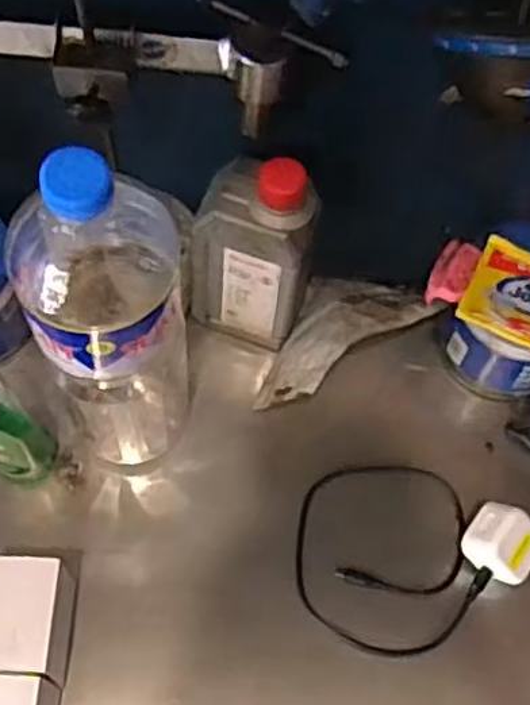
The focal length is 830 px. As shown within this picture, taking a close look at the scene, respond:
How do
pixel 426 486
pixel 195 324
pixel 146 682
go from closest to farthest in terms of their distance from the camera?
pixel 146 682
pixel 426 486
pixel 195 324

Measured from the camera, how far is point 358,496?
0.616m

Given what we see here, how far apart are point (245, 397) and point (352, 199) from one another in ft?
0.559

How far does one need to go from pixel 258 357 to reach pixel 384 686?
0.267 metres

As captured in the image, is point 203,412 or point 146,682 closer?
point 146,682

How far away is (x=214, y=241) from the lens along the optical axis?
571mm

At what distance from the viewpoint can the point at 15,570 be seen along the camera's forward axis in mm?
507

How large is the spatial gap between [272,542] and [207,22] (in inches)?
13.79

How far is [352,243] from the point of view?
673 millimetres

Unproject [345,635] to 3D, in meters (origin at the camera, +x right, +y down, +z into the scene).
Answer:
(0.056, 0.198, 0.573)

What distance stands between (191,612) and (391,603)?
14.2cm

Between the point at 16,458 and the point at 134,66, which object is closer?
the point at 134,66

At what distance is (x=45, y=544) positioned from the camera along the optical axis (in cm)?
60.4

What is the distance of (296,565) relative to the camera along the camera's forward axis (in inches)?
23.53

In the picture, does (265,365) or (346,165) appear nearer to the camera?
(346,165)

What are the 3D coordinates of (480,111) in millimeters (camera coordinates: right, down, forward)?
(127, -142, 514)

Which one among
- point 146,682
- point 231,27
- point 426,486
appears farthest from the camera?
point 426,486

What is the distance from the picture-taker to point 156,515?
0.617m

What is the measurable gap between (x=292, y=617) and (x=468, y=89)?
36.3cm

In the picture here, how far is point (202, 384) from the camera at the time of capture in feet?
2.176

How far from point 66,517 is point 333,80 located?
358 millimetres

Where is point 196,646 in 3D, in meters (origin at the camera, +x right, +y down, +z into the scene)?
(-0.048, 0.208, 0.574)

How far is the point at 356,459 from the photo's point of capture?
66.4 cm
